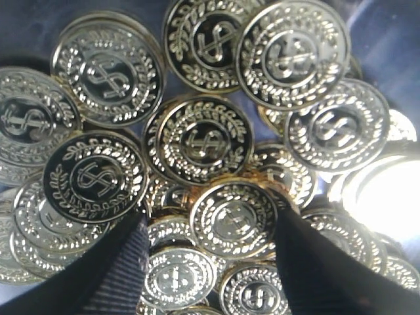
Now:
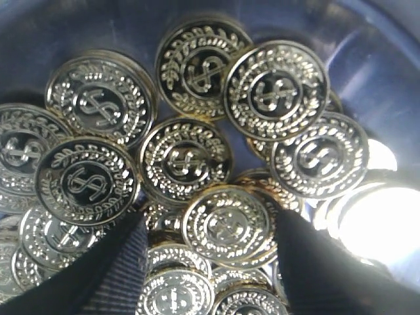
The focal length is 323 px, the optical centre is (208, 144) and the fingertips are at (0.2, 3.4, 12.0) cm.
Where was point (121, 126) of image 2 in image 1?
[130, 100]
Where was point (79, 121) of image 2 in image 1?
[86, 91]
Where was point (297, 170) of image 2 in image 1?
[312, 142]
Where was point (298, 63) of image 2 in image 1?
[318, 22]
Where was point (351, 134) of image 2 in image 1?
[371, 103]
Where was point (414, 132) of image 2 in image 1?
out of view
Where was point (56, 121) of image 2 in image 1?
[60, 90]
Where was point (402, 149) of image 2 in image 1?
out of view
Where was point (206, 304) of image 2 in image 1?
[207, 284]
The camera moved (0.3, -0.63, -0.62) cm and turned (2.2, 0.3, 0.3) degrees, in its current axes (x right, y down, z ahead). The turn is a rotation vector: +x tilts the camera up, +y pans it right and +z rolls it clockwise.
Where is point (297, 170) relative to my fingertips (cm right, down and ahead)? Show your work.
In image 1: (312, 142)
Lens distortion: small
With the camera's turn undone = (312, 142) rotated by (-2.2, -0.3, -0.3) degrees = (310, 154)
Shift in y = 154 - 170 = -16 px
Pixels from centre = 154 - 144 = 10 px
Depth = (focal length × move down - pixels from centre × move ahead) / shift = (323 × (-0.63) - 10 × (-0.62)) / (-16) = (-203.49 - (-6.2)) / (-16) = -197.29 / (-16) = 12.3 cm
Right of the camera = (x - centre x) × depth / focal length = (297 - 208) × 12.3 / 323 = 3.4 cm
Down from the camera = (y - centre y) × depth / focal length = (170 - 144) × 12.3 / 323 = 1.0 cm
Offset = (right, down, depth) - fingertips = (3.4, 1.0, 12.3) - (0.2, 3.4, 12.0) = (3.2, -2.4, 0.3) cm
If I closed now, would that point be between the fingertips? no
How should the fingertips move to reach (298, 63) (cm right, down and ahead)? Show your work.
In image 1: (318, 22)
Lens distortion: small
With the camera's turn undone = (318, 22) rotated by (-2.2, -0.3, -0.3) degrees = (314, 36)
Shift in y = 36 - 63 = -27 px
Pixels from centre = 36 - 144 = -108 px
Depth = (focal length × move down - pixels from centre × move ahead) / shift = (323 × (-0.63) - (-108) × (-0.62)) / (-27) = (-203.49 - 66.96) / (-27) = -270.45 / (-27) = 10.0 cm
Right of the camera = (x - centre x) × depth / focal length = (298 - 208) × 10.0 / 323 = 2.8 cm
Down from the camera = (y - centre y) × depth / focal length = (63 - 144) × 10.0 / 323 = -2.5 cm
Offset = (right, down, depth) - fingertips = (2.8, -2.5, 10.0) - (0.2, 3.4, 12.0) = (2.6, -5.9, -2.0) cm
If I closed now, would that point be between the fingertips? no
